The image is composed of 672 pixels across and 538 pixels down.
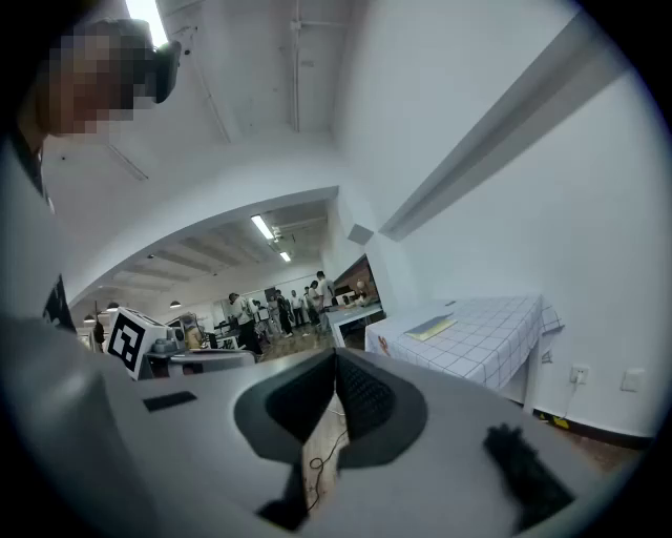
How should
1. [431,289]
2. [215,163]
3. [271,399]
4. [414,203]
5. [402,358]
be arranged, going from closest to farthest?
[271,399] → [402,358] → [414,203] → [431,289] → [215,163]

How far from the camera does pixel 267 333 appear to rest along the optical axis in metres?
4.991

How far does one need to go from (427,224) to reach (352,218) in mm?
709

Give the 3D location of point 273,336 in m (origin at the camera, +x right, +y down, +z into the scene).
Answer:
(-2.231, 2.370, 5.040)

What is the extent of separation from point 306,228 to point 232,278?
11.905 feet

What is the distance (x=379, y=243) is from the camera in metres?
1.443

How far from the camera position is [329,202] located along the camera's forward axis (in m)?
3.079

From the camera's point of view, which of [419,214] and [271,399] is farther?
[419,214]

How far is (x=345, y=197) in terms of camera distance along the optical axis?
1499 millimetres

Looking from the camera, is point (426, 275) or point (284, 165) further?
point (284, 165)

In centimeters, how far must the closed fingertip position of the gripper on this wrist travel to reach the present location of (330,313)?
234.0

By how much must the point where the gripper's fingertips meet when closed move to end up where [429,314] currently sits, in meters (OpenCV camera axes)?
(0.539, 0.216, 0.722)

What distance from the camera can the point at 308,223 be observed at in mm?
3715

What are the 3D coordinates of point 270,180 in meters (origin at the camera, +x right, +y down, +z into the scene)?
(-0.739, -0.964, 1.533)

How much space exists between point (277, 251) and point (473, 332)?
16.670 ft

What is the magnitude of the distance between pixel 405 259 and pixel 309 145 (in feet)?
5.761

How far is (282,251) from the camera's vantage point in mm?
5054

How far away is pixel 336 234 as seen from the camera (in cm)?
323.5

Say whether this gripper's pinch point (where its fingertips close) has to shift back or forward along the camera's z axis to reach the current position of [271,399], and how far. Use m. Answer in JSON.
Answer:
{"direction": "back", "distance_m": 0.059}

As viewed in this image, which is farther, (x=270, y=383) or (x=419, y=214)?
(x=419, y=214)

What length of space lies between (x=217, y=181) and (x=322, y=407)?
7.376 feet

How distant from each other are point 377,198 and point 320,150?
106.7 cm

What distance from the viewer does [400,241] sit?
140.9cm

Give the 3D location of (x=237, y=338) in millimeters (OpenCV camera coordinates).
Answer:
(-2568, 1810, 3492)

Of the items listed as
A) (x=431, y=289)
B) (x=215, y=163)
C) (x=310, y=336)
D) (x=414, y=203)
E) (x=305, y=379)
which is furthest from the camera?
(x=310, y=336)

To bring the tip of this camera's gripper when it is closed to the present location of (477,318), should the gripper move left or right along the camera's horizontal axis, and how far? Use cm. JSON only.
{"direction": "right", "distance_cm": 59.8}

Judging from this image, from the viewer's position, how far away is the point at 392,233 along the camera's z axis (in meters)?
1.468
